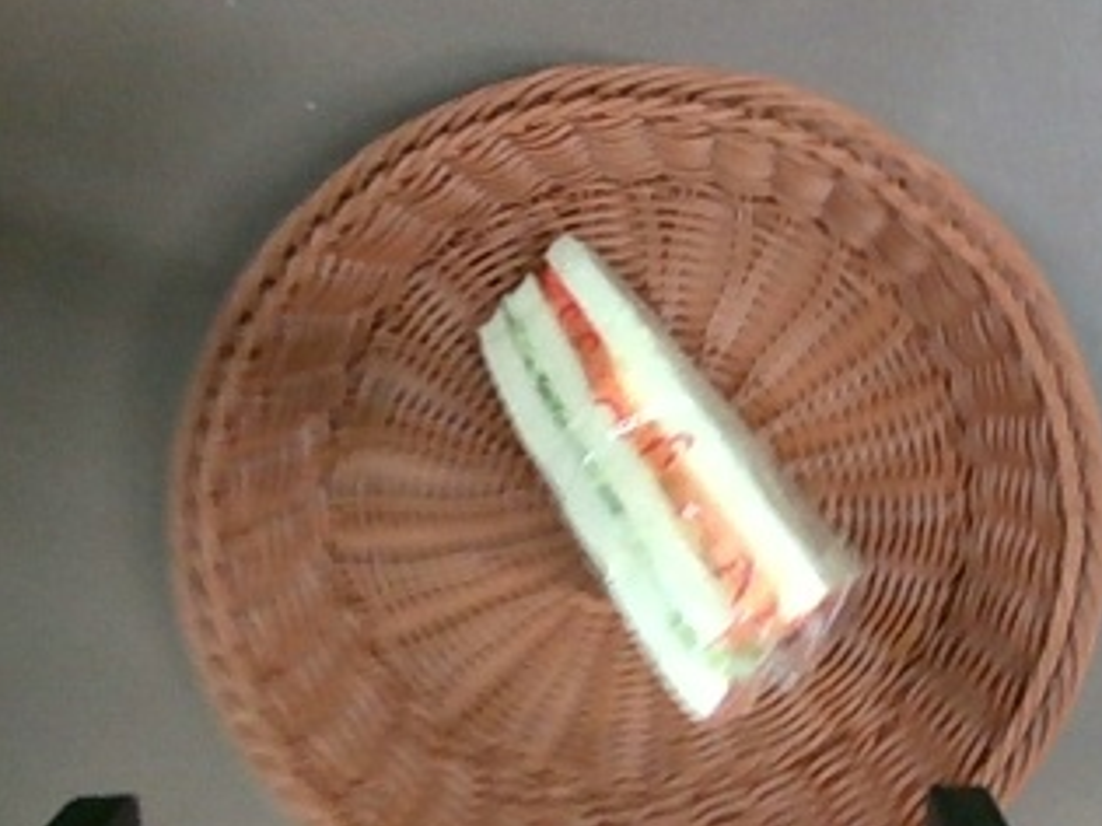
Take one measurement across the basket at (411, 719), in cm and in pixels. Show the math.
Physical span: about 29.0 cm
Edge pixels: (297, 816), (985, 210)
Span in the image = sqrt((985 - 297)^2 + (816 - 210)^2) = 917 px
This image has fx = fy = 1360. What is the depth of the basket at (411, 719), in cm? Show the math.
Depth = focal length * physical span / span in the image = 1360 * 29.0 / 917 = 43.0 cm
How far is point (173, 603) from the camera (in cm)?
47.7
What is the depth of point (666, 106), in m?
0.41
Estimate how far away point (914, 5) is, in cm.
46.0
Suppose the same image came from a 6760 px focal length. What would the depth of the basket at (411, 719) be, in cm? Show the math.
Depth = focal length * physical span / span in the image = 6760 * 29.0 / 917 = 213.8 cm
